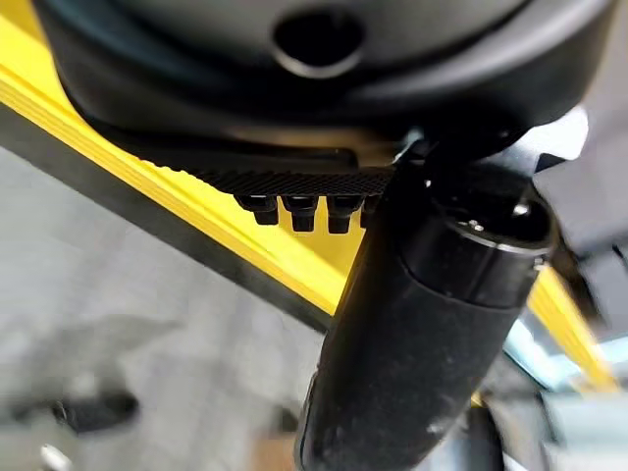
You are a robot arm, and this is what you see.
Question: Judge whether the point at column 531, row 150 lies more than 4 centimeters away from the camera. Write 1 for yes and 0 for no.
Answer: 1

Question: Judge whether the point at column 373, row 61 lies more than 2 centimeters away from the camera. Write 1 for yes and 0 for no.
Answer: 1

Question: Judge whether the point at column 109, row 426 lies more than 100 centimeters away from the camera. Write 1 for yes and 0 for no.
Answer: 0

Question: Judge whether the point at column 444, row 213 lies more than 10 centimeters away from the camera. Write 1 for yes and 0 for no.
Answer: 0

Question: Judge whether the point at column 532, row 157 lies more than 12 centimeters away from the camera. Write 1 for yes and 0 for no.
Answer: 0

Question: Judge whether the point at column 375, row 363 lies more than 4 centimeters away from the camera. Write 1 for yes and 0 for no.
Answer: 1

